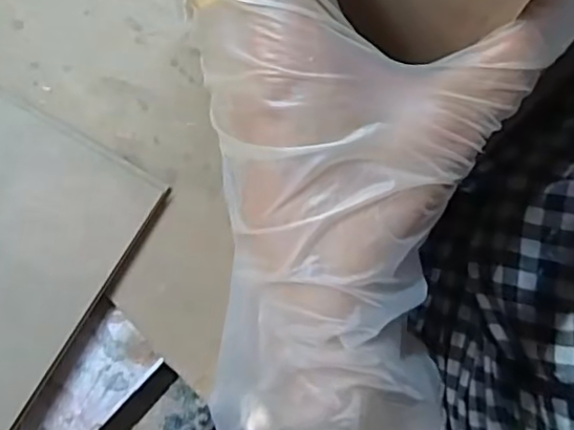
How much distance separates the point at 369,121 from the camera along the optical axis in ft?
0.53

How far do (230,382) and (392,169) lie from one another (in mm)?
92

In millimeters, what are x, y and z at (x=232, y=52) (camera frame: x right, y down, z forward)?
(-15, -46, 168)

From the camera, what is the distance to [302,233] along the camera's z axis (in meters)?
0.17

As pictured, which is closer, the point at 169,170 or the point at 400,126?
the point at 400,126

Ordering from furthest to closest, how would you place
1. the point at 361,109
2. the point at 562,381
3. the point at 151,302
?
the point at 562,381, the point at 151,302, the point at 361,109

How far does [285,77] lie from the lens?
0.16 meters

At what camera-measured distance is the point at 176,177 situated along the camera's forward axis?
231 millimetres

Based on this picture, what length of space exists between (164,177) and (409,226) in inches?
3.98

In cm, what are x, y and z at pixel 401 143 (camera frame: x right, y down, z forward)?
(3.0, -1.9, 16.4)

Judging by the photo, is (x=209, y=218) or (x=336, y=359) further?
(x=209, y=218)

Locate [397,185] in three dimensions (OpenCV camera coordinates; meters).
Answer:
(0.029, -0.008, 0.164)

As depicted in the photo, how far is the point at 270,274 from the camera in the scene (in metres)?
0.18

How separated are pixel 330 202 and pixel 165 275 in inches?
3.22

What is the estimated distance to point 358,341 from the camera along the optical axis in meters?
0.17

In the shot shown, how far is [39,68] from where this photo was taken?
0.775ft

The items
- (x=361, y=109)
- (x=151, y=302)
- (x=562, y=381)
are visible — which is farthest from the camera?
(x=562, y=381)

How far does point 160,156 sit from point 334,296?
98 mm

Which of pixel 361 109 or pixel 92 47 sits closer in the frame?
pixel 361 109

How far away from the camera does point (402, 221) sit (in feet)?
0.56

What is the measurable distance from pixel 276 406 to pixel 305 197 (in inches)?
2.52

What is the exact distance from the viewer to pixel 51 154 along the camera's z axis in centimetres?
22.4
